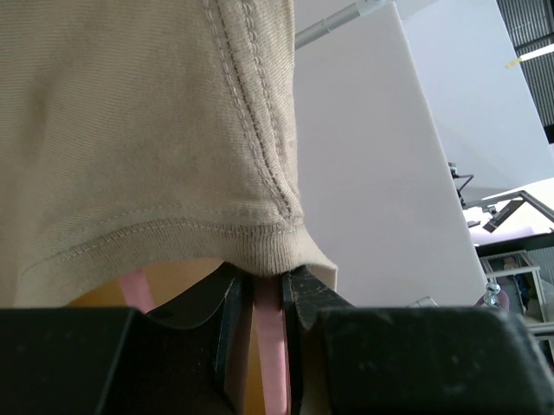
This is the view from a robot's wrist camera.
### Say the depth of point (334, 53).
66.1 centimetres.

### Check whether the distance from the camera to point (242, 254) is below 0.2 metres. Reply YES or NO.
YES.

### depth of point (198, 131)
11.1 centimetres.

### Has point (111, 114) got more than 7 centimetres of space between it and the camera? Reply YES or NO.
YES.

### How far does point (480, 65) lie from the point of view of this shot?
164.8 centimetres.

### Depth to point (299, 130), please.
72.4 centimetres.

